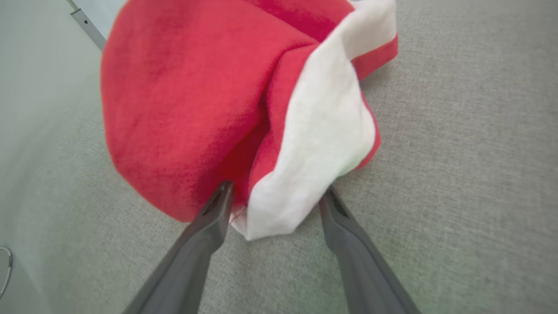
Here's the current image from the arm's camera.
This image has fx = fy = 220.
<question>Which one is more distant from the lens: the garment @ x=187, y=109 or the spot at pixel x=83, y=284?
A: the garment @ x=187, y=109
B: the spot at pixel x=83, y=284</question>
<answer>B</answer>
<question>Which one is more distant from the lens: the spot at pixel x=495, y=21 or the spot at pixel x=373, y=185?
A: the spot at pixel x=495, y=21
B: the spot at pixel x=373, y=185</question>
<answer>A</answer>
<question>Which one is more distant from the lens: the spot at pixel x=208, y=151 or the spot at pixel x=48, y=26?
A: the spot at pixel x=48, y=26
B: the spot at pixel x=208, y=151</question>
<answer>A</answer>
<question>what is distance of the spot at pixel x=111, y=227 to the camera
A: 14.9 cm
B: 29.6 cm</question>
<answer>A</answer>
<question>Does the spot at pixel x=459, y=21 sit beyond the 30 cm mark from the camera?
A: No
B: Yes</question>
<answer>A</answer>
